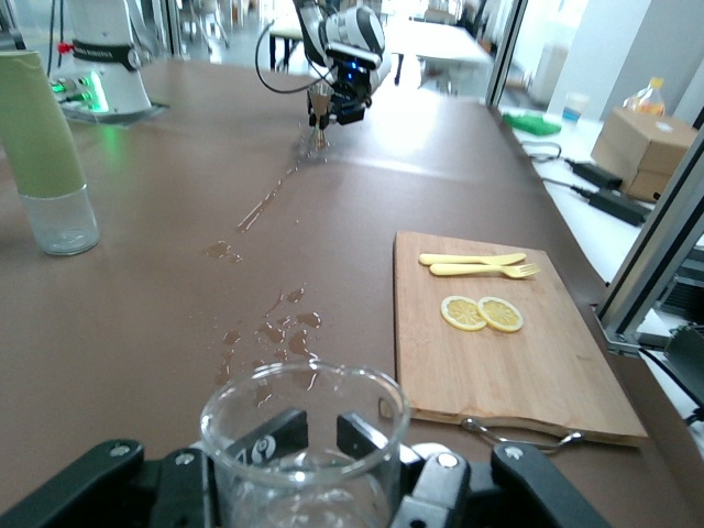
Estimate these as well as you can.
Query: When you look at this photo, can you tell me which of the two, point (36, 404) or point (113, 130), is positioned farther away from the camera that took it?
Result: point (113, 130)
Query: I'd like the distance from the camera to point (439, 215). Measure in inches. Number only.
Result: 29.9
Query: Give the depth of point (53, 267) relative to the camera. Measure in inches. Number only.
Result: 20.7
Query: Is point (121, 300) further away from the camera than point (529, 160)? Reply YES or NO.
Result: NO.
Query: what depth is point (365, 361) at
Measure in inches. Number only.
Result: 18.1
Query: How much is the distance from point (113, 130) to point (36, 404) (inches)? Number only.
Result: 28.3
